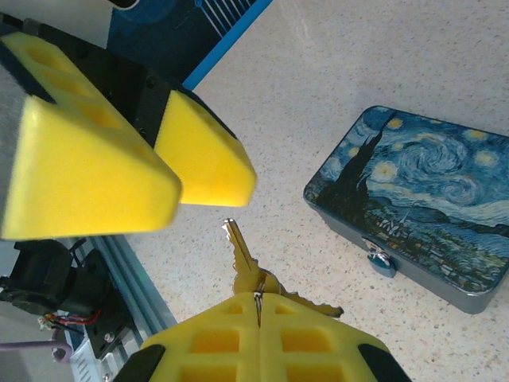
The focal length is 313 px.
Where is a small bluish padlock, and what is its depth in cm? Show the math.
Location: (379, 260)
Edges: (369, 252), (395, 274)
Apparent size = √((395 − 369)² + (274 − 252)²) = 34 px
Physical size ≈ 3.2 cm
Depth = focal length × physical size ÷ apparent size = 313 × 3.2 ÷ 34 = 29.5 cm
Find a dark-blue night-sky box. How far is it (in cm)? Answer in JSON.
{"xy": [422, 191], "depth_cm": 25.9}
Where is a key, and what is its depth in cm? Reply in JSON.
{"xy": [241, 249], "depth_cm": 10.3}
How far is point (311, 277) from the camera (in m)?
0.35
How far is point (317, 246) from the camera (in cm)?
36.3
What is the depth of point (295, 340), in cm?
7.2
